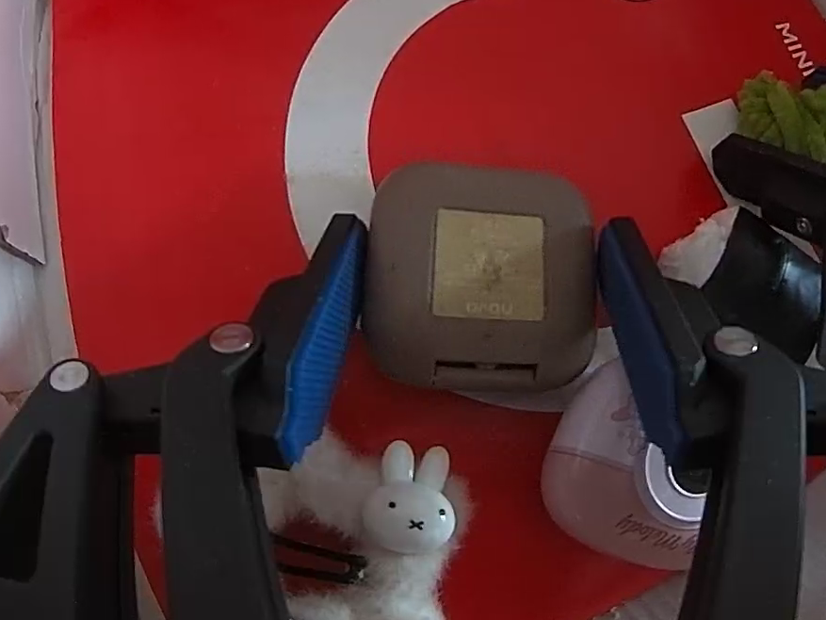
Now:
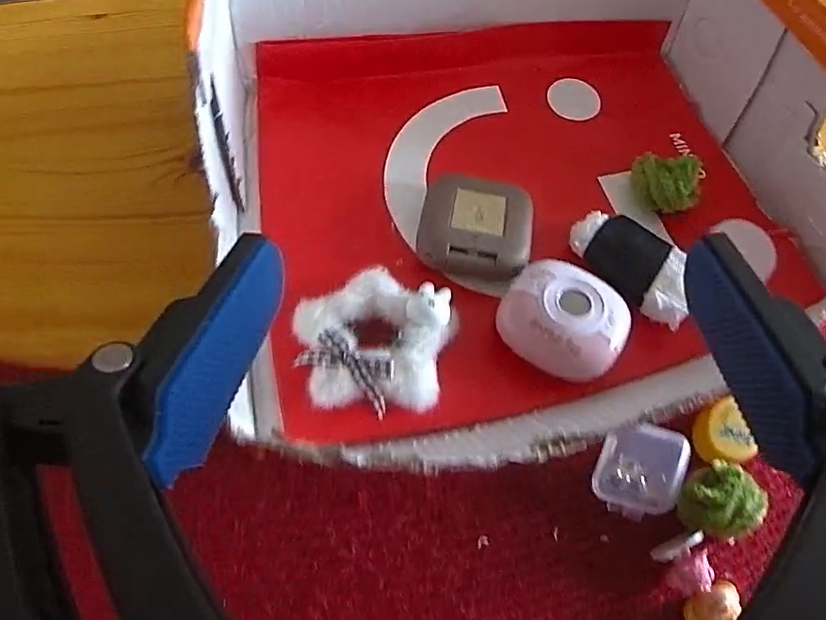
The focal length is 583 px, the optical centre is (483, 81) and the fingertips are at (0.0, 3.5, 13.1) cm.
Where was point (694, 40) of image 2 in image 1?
out of view
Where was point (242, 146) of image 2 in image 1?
[21, 129]
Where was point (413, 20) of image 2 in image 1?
out of view
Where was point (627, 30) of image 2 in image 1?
out of view
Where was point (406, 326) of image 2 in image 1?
[371, 552]
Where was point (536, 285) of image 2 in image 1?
[625, 443]
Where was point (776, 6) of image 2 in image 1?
out of view
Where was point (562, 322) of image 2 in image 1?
[681, 515]
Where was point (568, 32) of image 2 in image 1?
out of view
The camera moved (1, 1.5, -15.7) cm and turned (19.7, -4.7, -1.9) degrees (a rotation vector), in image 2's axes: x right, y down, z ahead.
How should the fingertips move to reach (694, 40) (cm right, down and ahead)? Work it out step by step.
In image 1: out of view, so can't triangulate
Depth by eye ≈ 35.4 cm
Right of the camera ≈ 13.5 cm
Down from the camera ≈ -2.6 cm
From the fingertips = (right, down, depth) − fingertips = (13.5, -2.6, 35.4) − (0.0, 3.5, 13.1) = (13.5, -6.1, 22.3) cm
Would the fingertips close on that exact spot? no
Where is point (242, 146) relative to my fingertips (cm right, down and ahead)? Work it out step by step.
In image 1: (21, 129)
Lens distortion: too large to triangulate
Depth by eye ≈ 26.9 cm
Right of the camera ≈ -11.9 cm
Down from the camera ≈ 3.2 cm
From the fingertips = (right, down, depth) − fingertips = (-11.9, 3.2, 26.9) − (0.0, 3.5, 13.1) = (-11.9, -0.3, 13.8) cm
Would the fingertips close on that exact spot? no
